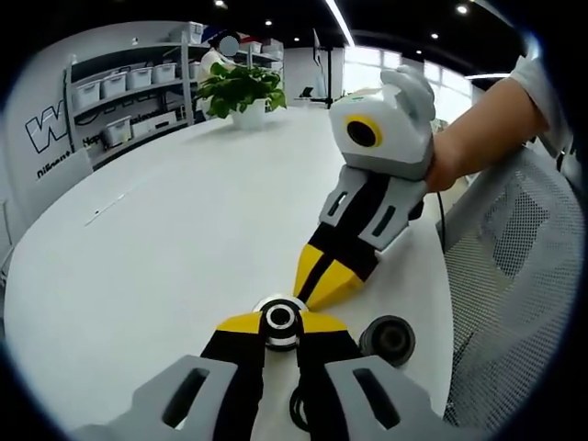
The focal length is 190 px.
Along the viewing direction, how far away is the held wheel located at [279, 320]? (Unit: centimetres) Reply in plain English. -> The held wheel located at [279, 320] appears at a camera distance of 12 centimetres.
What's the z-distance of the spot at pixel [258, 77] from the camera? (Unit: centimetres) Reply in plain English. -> From the viewpoint of this photo, the spot at pixel [258, 77] is 58 centimetres away.
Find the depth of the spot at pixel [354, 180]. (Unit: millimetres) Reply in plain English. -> The camera sees the spot at pixel [354, 180] at a depth of 162 millimetres.
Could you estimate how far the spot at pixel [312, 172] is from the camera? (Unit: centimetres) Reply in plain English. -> The estimated depth of the spot at pixel [312, 172] from the camera is 35 centimetres.
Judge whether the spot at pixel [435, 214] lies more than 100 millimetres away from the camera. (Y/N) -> Y.
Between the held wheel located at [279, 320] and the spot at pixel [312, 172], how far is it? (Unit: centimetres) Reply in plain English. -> Taking depth into account, the spot at pixel [312, 172] and the held wheel located at [279, 320] are 28 centimetres apart.
